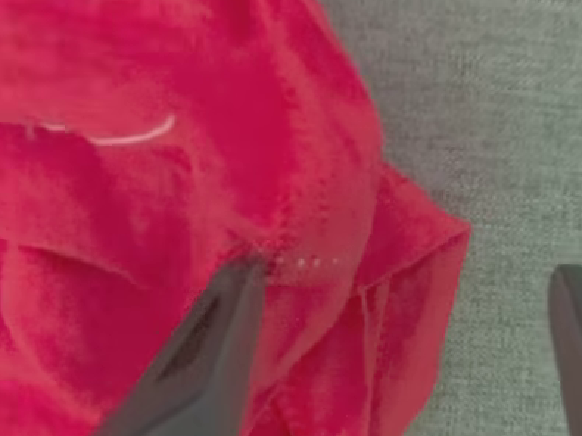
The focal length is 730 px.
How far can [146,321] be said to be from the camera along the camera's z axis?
0.123 metres

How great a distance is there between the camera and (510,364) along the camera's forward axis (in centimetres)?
13.1

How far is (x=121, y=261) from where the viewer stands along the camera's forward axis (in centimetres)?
12.0

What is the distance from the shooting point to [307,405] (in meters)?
0.124

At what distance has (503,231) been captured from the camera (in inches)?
4.98

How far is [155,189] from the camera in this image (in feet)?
0.385

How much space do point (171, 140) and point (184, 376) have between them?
41 mm

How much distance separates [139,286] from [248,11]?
47mm

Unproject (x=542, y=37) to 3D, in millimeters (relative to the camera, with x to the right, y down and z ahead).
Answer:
(43, -31, 119)

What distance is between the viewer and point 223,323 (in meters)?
0.094

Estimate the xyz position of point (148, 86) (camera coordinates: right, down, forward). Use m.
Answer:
(-0.021, -0.020, 0.110)

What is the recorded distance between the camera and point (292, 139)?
107 mm

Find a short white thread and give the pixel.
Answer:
[130,139]
